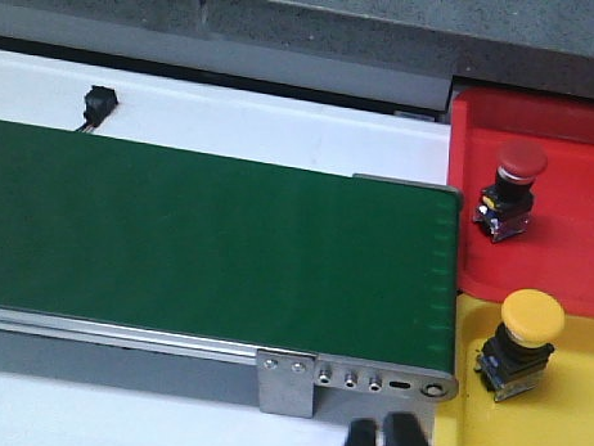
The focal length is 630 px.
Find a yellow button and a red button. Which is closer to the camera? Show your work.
Yellow button: pixel (532, 315), depth ≈ 37.1 cm
Red button: pixel (521, 157), depth ≈ 46.2 cm
Depths: 37.1 < 46.2
Closer to the camera: yellow button
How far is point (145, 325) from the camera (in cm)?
34.9
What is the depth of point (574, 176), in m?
0.574
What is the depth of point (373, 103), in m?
0.608
